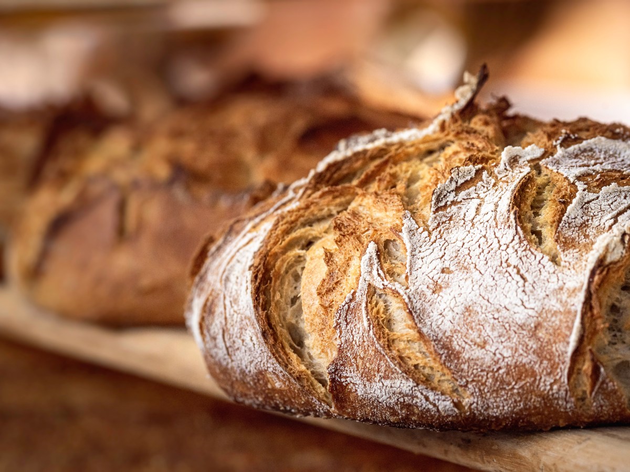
Q1. How far from the camera would you say the blurred bread loaf in background at (169, 197) is? Tell me briefly.
A1. 49.5 cm from the camera.

